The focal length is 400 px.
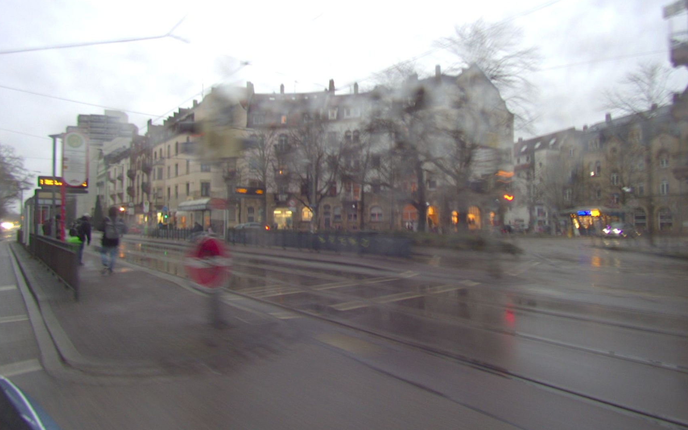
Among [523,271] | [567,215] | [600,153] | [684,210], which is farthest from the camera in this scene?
[600,153]

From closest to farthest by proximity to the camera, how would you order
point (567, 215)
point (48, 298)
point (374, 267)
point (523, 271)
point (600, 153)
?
point (48, 298) → point (523, 271) → point (374, 267) → point (567, 215) → point (600, 153)

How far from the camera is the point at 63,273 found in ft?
27.7

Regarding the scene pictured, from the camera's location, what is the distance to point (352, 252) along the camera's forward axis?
16248mm

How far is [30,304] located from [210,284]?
18428 millimetres

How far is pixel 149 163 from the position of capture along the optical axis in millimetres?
76692

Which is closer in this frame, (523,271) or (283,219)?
(523,271)

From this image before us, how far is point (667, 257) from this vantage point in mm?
18187

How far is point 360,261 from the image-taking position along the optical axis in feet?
50.6

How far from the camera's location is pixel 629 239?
2514 centimetres

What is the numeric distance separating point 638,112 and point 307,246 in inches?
870

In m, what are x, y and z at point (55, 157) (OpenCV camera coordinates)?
(-8.69, -1.69, 12.22)

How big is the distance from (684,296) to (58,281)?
13.5m

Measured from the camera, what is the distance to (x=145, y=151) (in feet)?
260

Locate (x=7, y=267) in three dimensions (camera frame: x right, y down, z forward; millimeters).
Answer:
(-13151, 2010, 15910)

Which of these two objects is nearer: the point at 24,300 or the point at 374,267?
the point at 24,300

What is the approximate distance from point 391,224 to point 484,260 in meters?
30.8

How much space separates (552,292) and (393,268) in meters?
5.26

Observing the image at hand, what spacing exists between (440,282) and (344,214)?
45.8m

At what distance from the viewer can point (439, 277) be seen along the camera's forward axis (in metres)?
11.2

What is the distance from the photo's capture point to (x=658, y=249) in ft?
73.7

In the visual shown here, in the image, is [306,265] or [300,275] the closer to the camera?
[300,275]

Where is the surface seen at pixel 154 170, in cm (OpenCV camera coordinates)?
(-3231, -740, 6895)
